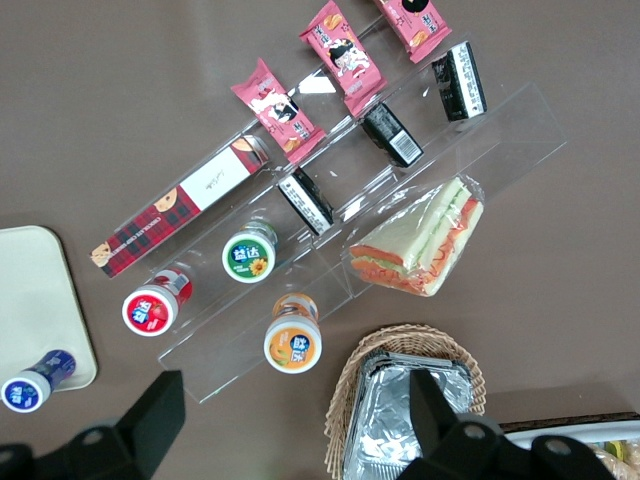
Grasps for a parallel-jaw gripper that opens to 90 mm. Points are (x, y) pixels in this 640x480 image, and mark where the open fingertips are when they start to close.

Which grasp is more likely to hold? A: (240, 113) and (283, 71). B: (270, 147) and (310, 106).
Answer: A

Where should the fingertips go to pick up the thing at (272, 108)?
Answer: [[249, 114], [283, 82]]

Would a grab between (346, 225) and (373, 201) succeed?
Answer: No

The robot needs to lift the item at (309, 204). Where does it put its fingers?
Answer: [[288, 213], [324, 187]]

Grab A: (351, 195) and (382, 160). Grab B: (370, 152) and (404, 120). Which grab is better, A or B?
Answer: B

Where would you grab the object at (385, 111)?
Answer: [[371, 154], [406, 121]]

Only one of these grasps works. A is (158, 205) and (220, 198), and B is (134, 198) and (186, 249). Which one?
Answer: B

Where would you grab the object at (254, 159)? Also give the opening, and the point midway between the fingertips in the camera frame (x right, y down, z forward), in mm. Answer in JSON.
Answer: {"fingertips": [[166, 185], [200, 226]], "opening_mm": 64, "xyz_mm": [-176, -43, 480]}

